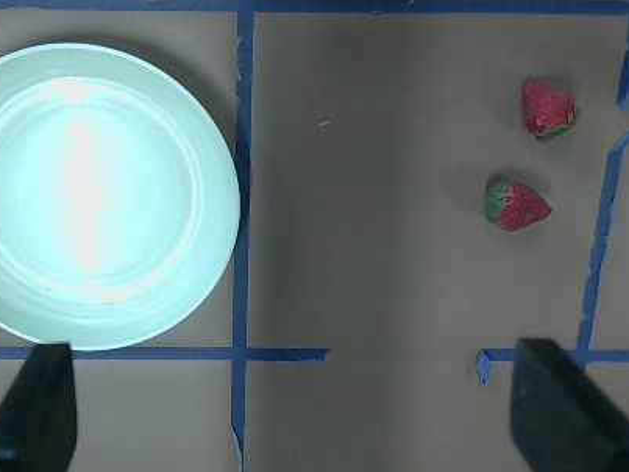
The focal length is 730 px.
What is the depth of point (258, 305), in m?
0.496
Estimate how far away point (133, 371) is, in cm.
51.0
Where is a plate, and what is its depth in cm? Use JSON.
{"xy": [78, 194], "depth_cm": 46.6}
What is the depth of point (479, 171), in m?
0.469
